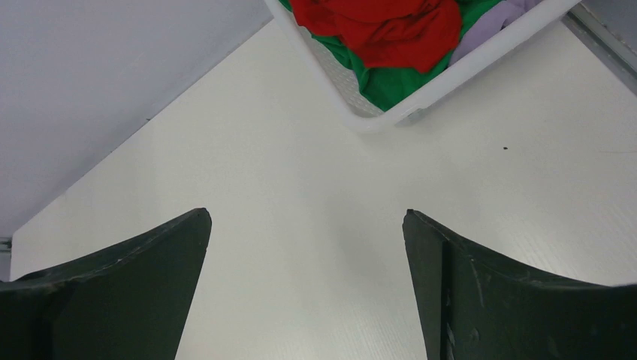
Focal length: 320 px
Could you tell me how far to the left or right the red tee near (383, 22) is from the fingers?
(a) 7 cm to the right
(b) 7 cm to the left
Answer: a
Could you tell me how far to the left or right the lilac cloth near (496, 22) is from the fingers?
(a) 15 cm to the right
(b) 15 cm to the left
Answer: a
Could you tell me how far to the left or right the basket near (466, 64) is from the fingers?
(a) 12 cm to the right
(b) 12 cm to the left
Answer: a
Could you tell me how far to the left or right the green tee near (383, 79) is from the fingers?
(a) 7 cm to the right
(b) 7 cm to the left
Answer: a
